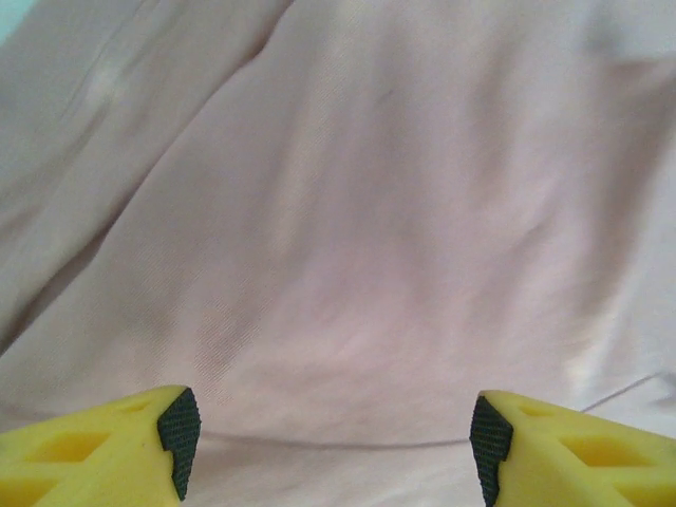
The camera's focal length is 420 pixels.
Range to the t-shirt at <349, 233>, in mm? -> Close to 140 millimeters.
Point <211, 230> — depth, in mm? -> That's 127 millimeters.
How far into the scene is point <529, 161>, counting from the camera, in mm? -> 160 millimeters from the camera.
Please report the distance between the lens and point <30, 443>. Give it in mm. -> 66 millimeters or so.
